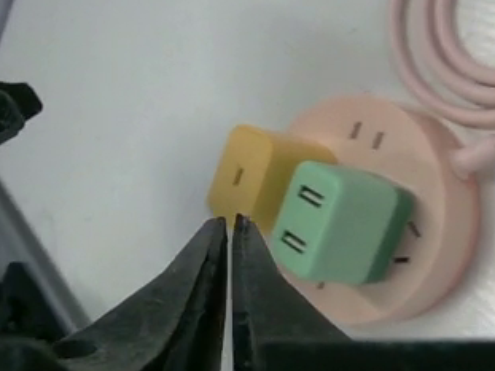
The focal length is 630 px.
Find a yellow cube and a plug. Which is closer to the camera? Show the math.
Yellow cube: pixel (258, 163), depth ≈ 25.3 cm
Plug: pixel (342, 218), depth ≈ 22.3 cm
Comparison: 22.3 < 25.3
Closer: plug
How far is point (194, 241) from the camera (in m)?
0.128
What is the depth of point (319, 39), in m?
0.331
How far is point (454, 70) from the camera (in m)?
0.273
